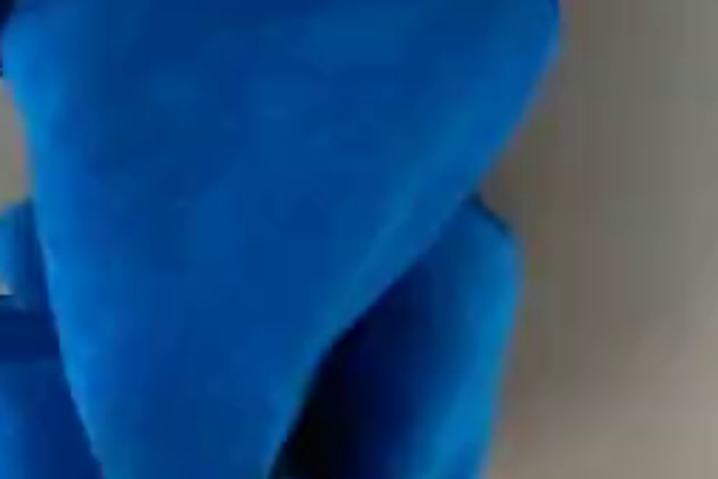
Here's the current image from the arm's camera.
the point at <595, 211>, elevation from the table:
0.000 m.
